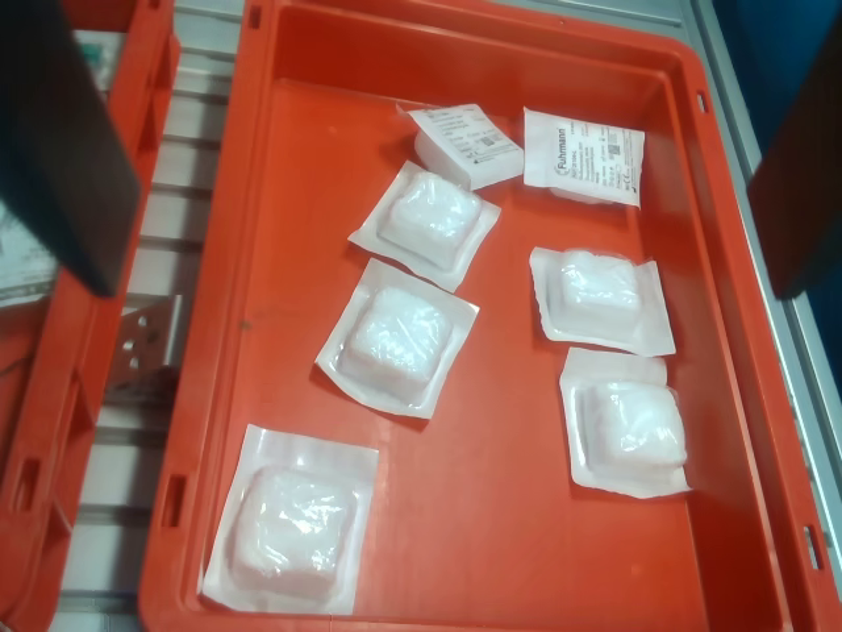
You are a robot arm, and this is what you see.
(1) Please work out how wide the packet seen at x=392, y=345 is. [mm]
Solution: 69
